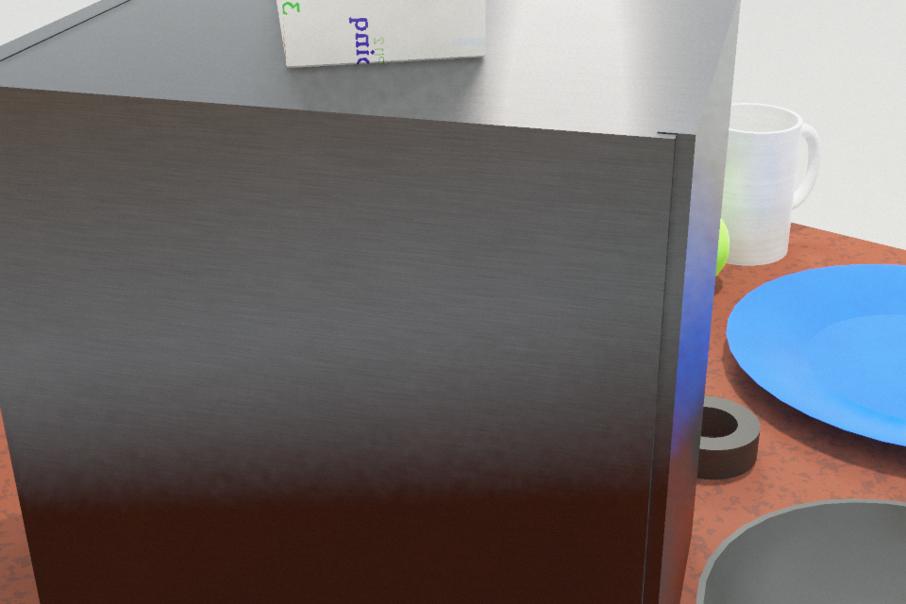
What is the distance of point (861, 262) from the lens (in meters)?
0.92

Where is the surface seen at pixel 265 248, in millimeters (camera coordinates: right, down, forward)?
(-59, -17, 396)

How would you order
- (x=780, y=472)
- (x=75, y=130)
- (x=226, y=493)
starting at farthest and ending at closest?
(x=780, y=472) → (x=226, y=493) → (x=75, y=130)

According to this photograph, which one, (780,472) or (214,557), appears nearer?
(214,557)

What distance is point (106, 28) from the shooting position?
1.506ft

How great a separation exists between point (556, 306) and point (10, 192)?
7.25 inches

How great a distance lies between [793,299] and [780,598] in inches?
12.46

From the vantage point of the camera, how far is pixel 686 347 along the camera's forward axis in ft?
1.36

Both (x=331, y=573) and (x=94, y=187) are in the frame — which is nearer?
(x=94, y=187)

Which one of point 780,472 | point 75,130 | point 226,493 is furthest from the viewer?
point 780,472

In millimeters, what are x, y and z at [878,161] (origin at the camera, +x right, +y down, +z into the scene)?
(1138, -375, 3359)

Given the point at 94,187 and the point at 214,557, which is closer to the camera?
the point at 94,187

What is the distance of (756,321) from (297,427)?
459mm

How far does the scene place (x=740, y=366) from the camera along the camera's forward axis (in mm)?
785

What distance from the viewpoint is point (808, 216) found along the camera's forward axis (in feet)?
9.94

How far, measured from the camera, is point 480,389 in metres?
0.40

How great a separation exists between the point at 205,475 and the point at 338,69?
0.15 m

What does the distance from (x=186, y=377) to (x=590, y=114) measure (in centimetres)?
16.6

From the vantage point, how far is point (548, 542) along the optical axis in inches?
16.42

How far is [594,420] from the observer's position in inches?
15.42

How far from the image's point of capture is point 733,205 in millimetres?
900

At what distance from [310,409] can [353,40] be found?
123mm

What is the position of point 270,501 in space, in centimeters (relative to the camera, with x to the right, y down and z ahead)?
(-6.4, 7.0, 44.2)
